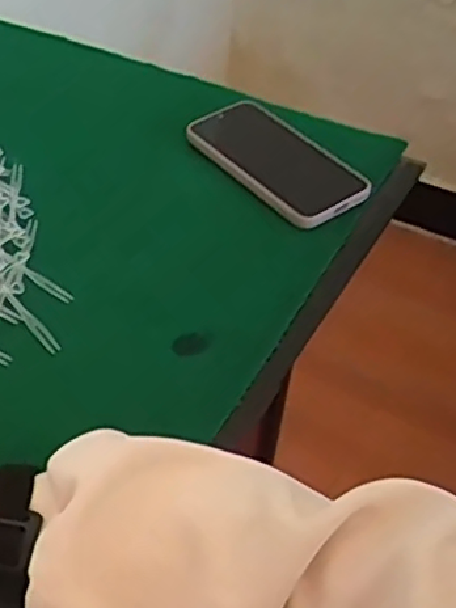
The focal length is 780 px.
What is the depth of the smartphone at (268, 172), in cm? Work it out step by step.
Opposite edges: (205, 115), (344, 213)
Physical size across the line of sight ≈ 14.7 cm
Size in the image = √((344 - 205)² + (213 - 115)²) = 170 px
Distance from the camera = focal length · physical size / size in the image = 780 · 14.7 / 170 = 67.4 cm
